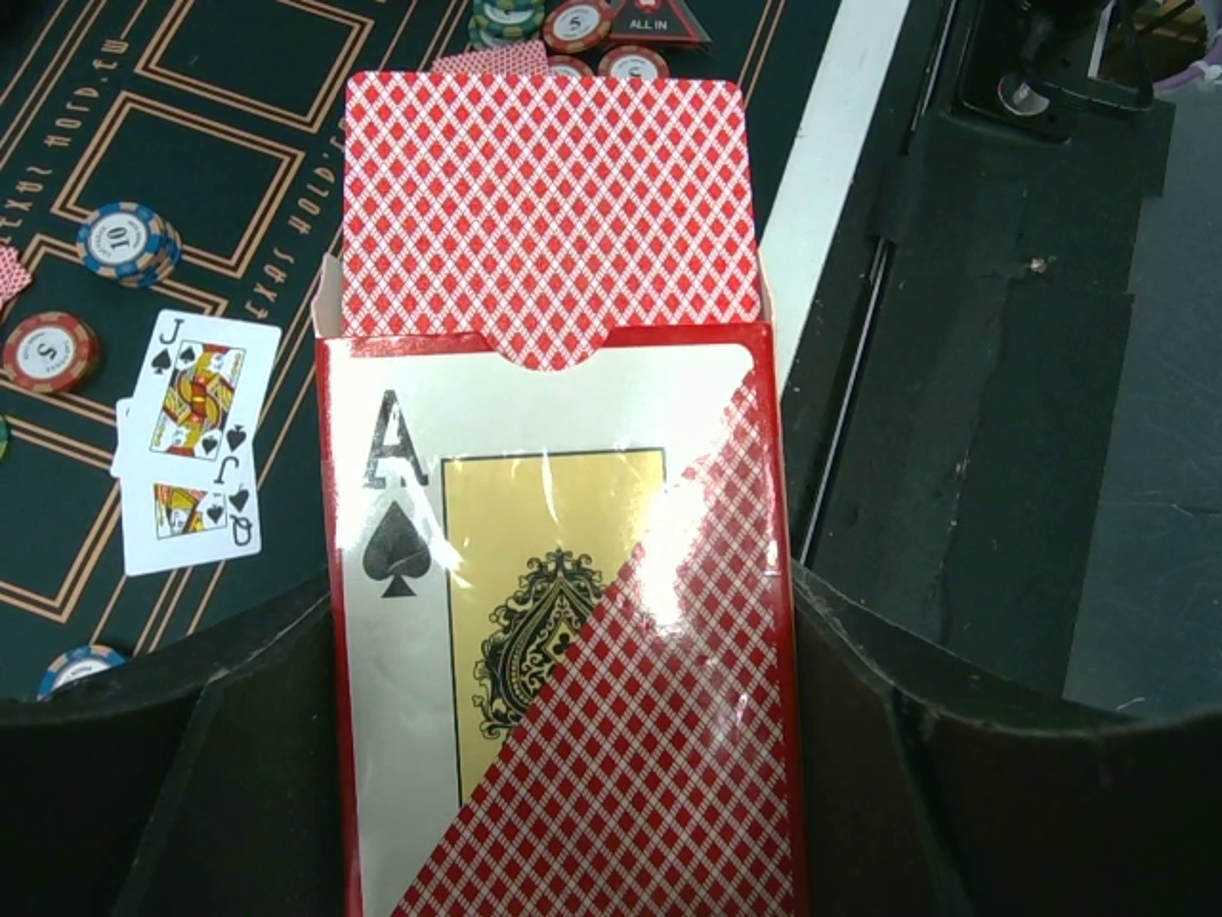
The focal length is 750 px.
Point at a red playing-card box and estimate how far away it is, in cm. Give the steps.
Pixel: (554, 449)
Edge pixels: (329, 508), (781, 483)
Span in pixels = sqrt((781 - 329)^2 + (508 - 483)^2) = 453 px
True span ≈ 6.2 cm
Distance = focal length * true span / span in pixels = 750 * 6.2 / 453 = 10.3 cm
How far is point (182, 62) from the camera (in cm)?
40.8
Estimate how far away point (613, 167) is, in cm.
11.2
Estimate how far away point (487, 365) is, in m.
0.104
